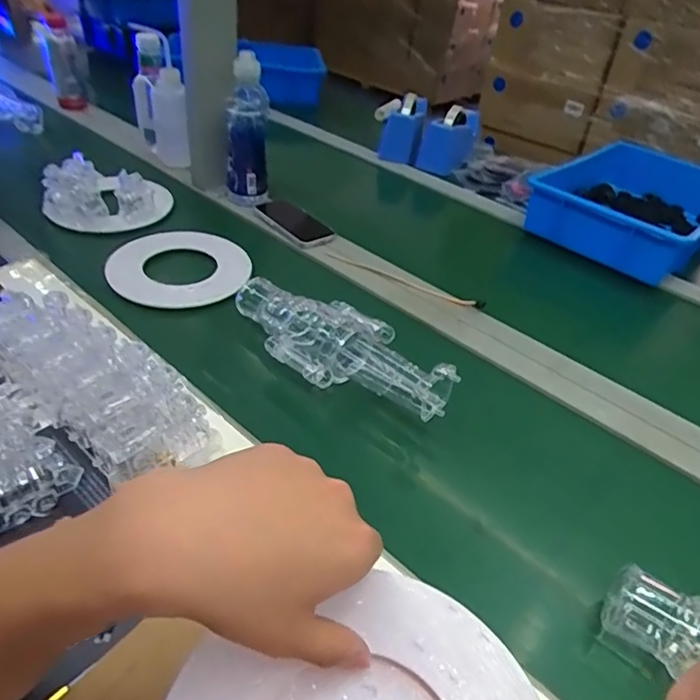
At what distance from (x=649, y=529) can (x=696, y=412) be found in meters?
0.391

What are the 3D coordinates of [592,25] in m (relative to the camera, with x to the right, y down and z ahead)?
(0.726, -0.971, 1.647)

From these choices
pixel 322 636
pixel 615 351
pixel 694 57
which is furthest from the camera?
pixel 694 57

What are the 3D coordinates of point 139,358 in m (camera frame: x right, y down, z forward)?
(-0.199, 0.008, 0.519)

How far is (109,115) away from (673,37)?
1518 millimetres

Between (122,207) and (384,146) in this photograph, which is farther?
(384,146)

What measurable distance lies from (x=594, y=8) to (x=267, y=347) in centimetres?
164.6

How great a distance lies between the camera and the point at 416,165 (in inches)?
47.16

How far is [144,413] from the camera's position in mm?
439

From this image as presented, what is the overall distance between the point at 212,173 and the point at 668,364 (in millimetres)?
928

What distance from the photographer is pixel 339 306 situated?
68.8 cm

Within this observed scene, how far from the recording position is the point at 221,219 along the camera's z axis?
0.903 metres

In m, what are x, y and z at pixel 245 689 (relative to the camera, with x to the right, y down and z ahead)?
(-0.053, 0.172, 0.278)

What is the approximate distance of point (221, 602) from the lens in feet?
0.753

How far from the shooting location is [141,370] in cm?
50.7

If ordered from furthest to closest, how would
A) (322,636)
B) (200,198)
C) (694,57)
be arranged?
(694,57) > (200,198) > (322,636)

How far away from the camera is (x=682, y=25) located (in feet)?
4.782

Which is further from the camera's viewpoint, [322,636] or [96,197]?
[96,197]

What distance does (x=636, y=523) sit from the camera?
0.728 m

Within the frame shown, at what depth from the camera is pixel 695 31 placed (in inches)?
58.46

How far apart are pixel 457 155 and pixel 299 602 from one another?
112.6 cm

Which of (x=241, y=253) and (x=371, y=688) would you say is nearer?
(x=371, y=688)

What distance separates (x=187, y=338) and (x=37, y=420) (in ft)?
0.691
